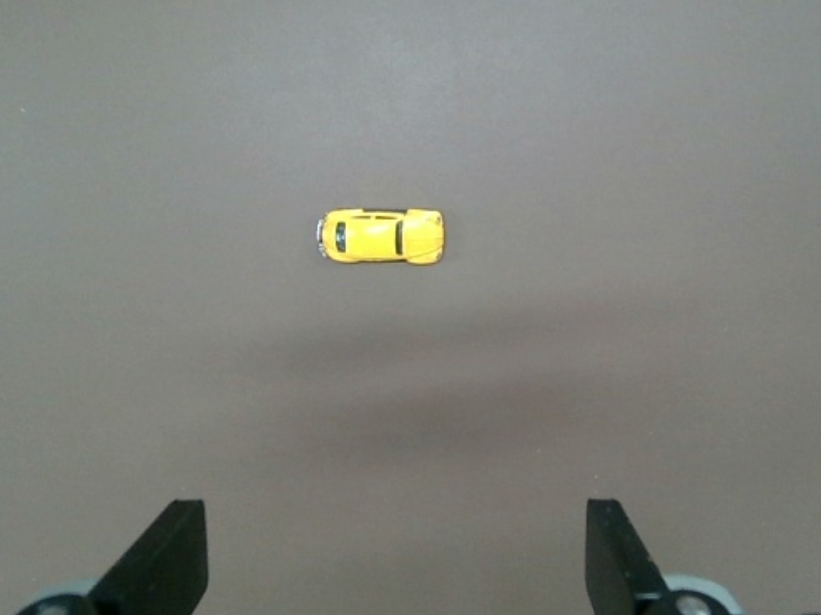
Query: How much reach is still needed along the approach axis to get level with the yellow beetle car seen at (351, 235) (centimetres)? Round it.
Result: 40 cm.
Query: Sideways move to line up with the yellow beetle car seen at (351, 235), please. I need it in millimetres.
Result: Left 65 mm.
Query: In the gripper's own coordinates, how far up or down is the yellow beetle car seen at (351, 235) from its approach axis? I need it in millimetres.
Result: Up 55 mm.
